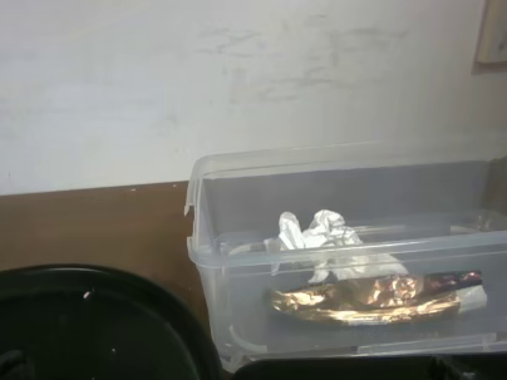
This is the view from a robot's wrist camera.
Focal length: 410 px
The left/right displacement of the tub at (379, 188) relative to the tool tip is sixteen centimetres right.
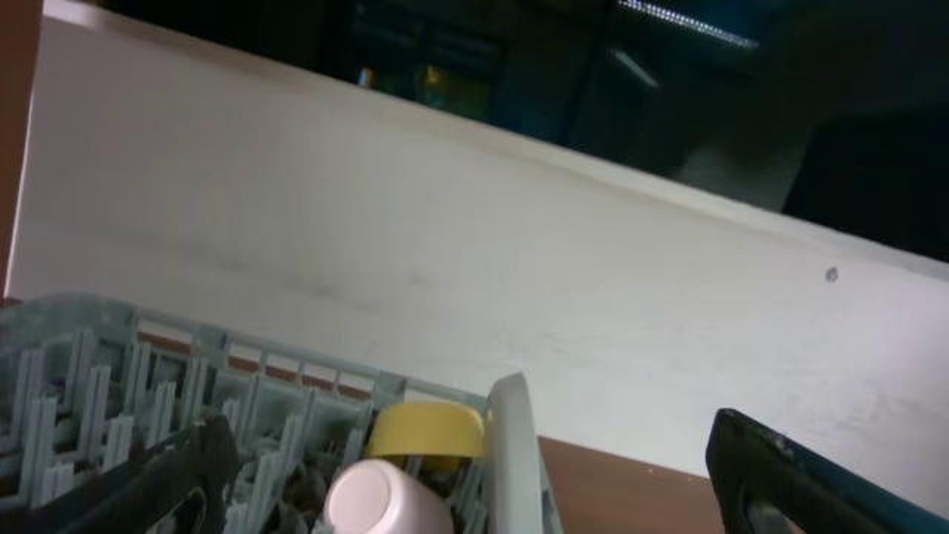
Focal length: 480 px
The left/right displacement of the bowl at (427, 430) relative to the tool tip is four centimetres left.
